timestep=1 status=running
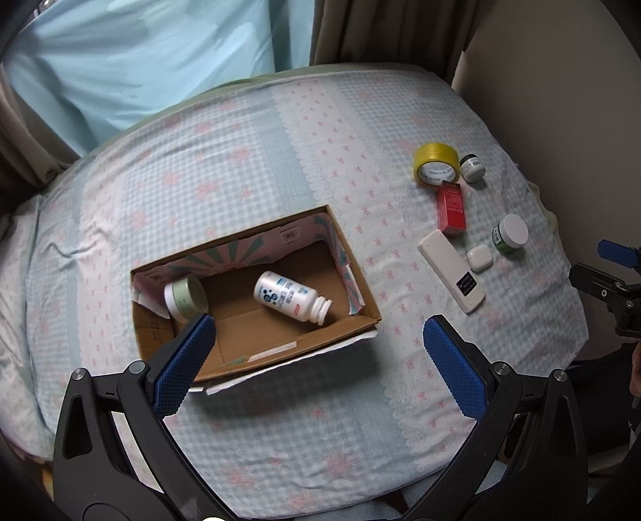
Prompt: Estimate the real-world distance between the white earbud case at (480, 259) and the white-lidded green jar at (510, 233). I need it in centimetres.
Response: Best guess: 8.4 centimetres.

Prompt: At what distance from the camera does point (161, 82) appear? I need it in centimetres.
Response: Approximately 64.8 centimetres.

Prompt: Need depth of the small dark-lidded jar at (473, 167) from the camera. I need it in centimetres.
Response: Roughly 45.0 centimetres.

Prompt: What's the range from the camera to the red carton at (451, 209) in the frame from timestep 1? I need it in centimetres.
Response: The camera is 41.7 centimetres from the red carton at (451, 209) in the frame from timestep 1.

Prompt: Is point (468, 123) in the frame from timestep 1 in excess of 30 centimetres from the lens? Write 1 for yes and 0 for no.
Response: 1

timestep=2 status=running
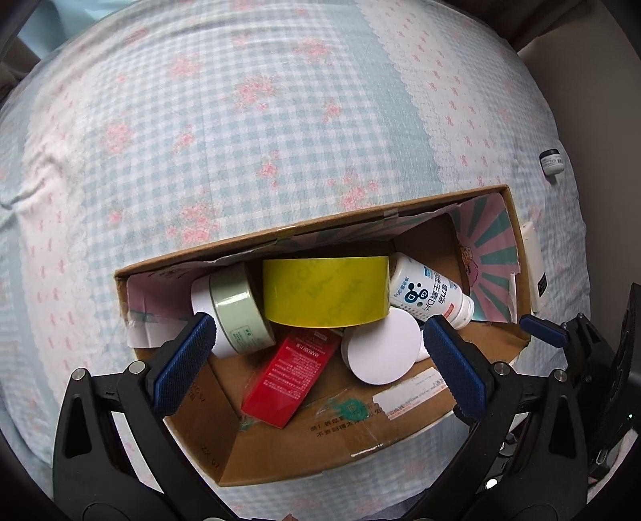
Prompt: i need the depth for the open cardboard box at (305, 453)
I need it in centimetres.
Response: Roughly 14.2 centimetres from the viewpoint.

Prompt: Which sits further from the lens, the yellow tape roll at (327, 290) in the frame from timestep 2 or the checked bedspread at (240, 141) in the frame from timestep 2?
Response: Probably the checked bedspread.

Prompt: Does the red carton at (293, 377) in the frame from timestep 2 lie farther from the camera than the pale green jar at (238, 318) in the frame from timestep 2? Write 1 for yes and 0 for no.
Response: 1

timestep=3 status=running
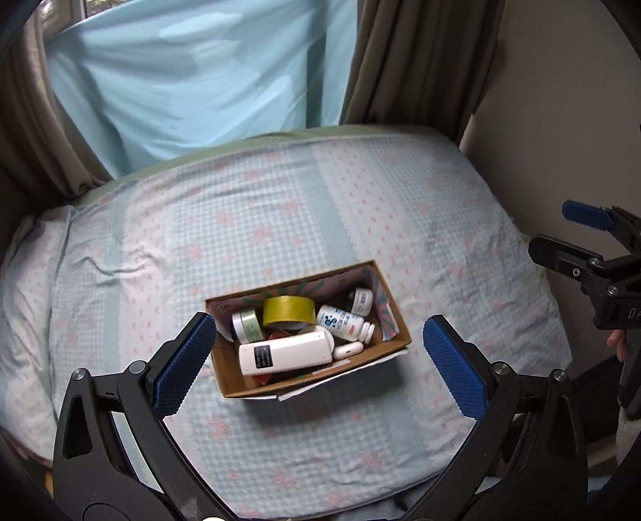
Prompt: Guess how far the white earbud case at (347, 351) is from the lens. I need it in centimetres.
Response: 41.6 centimetres.

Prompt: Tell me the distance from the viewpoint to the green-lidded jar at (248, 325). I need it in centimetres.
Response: It's about 40.8 centimetres away.

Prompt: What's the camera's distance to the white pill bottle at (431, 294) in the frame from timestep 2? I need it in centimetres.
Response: Looks like 20.1 centimetres.

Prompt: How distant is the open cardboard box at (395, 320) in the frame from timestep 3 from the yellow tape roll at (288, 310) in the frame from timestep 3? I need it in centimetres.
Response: Best guess: 18.7 centimetres.

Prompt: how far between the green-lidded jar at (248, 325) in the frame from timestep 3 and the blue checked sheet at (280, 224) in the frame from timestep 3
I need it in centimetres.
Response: About 27.3 centimetres apart.

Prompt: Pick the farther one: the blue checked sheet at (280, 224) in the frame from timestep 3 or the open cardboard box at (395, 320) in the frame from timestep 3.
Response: Farther: the blue checked sheet

